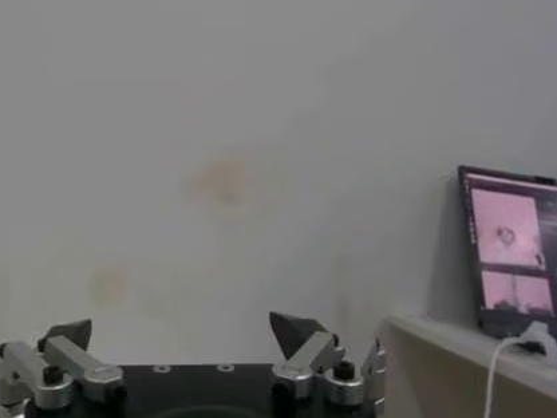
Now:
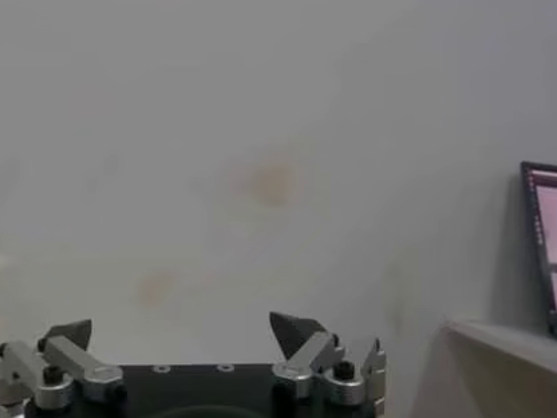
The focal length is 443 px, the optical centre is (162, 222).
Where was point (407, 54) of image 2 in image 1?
[355, 59]
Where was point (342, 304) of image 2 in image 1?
[290, 301]
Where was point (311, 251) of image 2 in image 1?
[261, 249]
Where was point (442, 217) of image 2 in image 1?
[385, 217]
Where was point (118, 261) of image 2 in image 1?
[71, 258]
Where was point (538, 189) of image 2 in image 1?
[473, 192]
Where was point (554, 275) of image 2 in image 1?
[484, 273]
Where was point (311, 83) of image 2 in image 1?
[263, 85]
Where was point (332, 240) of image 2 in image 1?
[282, 238]
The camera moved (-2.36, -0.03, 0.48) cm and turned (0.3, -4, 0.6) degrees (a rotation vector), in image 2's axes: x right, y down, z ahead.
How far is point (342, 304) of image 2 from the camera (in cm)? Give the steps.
In image 1: (290, 301)
Lens distortion: small
Corrected for the turn = (290, 301) rotated by (-0.3, 4, -0.6) degrees = (325, 304)
Shift in x = 325 - 342 = -17 px
Pixels from centre = 325 - 162 = 163 px
Depth = (focal length × move right - pixels from centre × move ahead) / shift = (443 × (-2.36) - 163 × 0.48) / (-17) = (-1045.48 - 78.24) / (-17) = -1123.72 / (-17) = 66.1 cm
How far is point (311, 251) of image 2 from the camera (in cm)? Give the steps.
In image 1: (261, 249)
Lens distortion: small
Corrected for the turn = (261, 249) rotated by (-0.3, 4, -0.6) degrees = (294, 251)
Shift in x = 294 - 311 = -17 px
Pixels from centre = 294 - 162 = 132 px
Depth = (focal length × move right - pixels from centre × move ahead) / shift = (443 × (-2.36) - 132 × 0.48) / (-17) = (-1045.48 - 63.36) / (-17) = -1108.84 / (-17) = 65.2 cm
